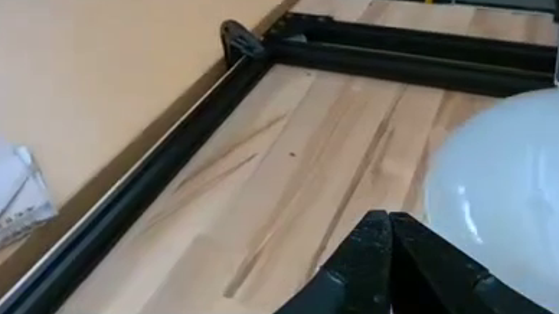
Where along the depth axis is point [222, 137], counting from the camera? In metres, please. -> I'd say 0.424 metres.
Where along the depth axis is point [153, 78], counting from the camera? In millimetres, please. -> Around 530 millimetres.
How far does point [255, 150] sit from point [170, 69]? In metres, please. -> Roughly 0.192 metres.
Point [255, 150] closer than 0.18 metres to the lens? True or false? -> false
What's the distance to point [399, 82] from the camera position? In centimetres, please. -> Around 44.8 centimetres.
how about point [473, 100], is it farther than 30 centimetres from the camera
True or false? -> true
